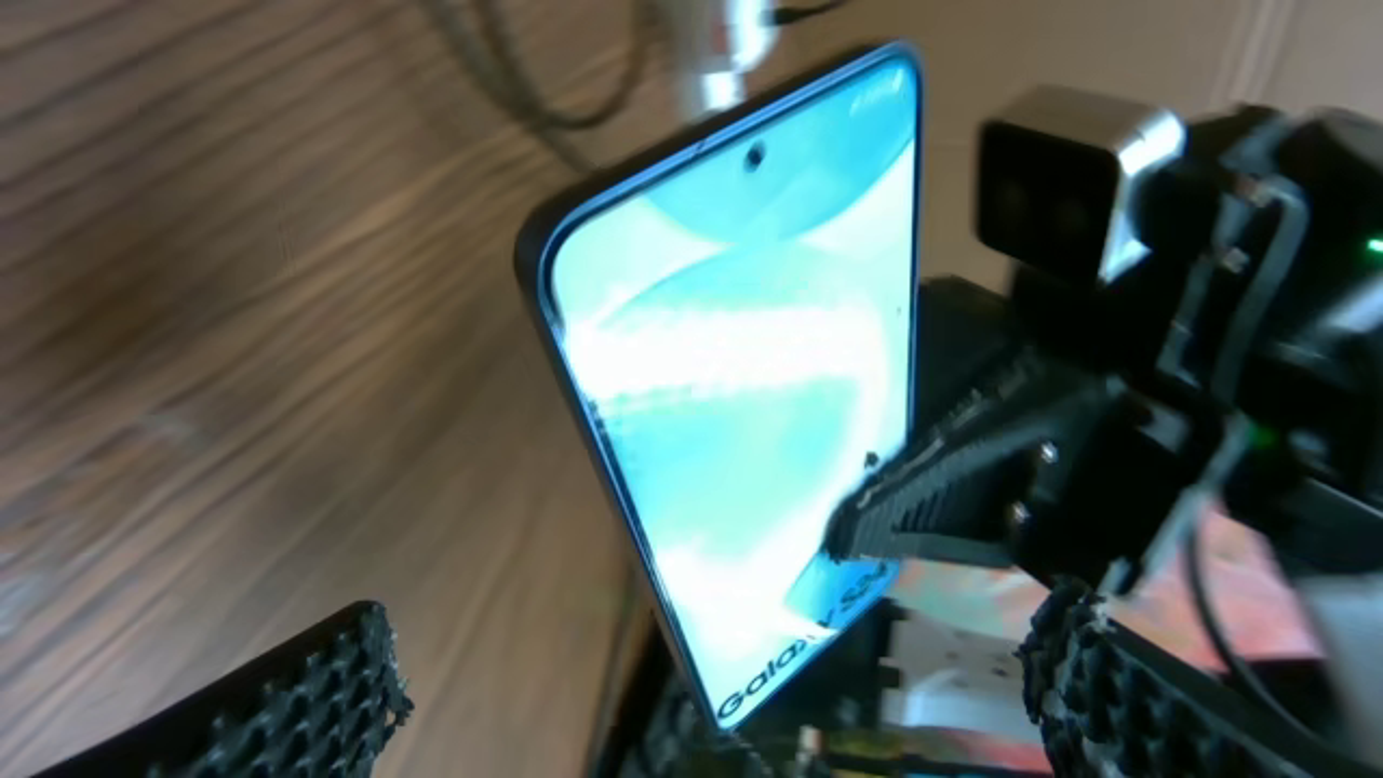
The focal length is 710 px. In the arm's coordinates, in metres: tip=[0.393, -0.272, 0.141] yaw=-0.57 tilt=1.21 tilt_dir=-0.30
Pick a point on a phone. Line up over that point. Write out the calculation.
Phone: pixel (718, 266)
Spot straight below the gripper: (19, 487)
Gap right in the image ≈ 0.022 m
Gap up in the image ≈ 0.050 m
Image right, in the arm's axes = (cos(yaw), sin(yaw)) = (cos(-0.57), sin(-0.57)) = (0.842, -0.540)
Image up, in the arm's axes = (-sin(yaw), cos(yaw)) = (0.540, 0.842)
Move = gap right × image right + gap up × image up = 0.022 × (0.842, -0.540) + 0.050 × (0.540, 0.842) = (0.046, 0.030) m
Target = tip + move = (0.393, -0.272) + (0.046, 0.030) = (0.439, -0.242) m
Length of the move = √(0.046² + 0.030²) = 0.055 m
Lined up to begin with (within 0.02 m)? 0.055 ≥ 0.02, so no
